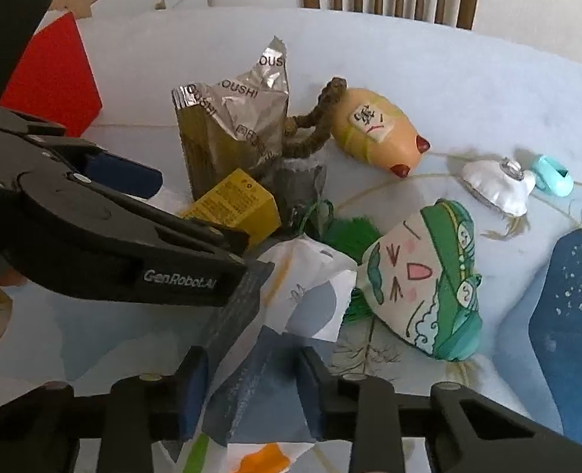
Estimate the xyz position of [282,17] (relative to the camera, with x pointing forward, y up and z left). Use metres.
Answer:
(0.514, 0.285, 0.006)

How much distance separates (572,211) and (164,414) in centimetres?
31.9

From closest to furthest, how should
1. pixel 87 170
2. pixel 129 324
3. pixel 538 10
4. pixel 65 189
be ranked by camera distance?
pixel 65 189 < pixel 87 170 < pixel 129 324 < pixel 538 10

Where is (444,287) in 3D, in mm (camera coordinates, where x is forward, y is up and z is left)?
(191, -23, -72)

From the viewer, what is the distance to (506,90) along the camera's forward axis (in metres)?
0.393

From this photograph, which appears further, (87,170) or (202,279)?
(87,170)

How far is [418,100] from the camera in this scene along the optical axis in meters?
0.373

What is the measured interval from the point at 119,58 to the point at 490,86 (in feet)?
1.380

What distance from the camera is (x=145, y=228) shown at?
124mm

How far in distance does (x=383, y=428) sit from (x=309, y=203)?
0.653 ft

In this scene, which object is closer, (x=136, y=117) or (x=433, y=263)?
(x=433, y=263)

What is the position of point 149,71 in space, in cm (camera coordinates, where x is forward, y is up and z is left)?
(42.9, 18.1, 15.0)

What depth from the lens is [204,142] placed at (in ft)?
0.774

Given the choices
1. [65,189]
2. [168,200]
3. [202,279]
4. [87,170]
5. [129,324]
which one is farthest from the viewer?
[168,200]

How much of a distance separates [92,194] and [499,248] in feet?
0.784

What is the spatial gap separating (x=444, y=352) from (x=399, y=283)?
0.041 m

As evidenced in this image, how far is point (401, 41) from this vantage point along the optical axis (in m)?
0.462

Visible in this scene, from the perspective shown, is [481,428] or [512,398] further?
[512,398]

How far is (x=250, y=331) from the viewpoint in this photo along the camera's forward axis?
0.417 feet

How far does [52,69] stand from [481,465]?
1.214 ft

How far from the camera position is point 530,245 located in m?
0.259

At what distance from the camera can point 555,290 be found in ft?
0.770

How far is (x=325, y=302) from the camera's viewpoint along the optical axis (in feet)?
0.445
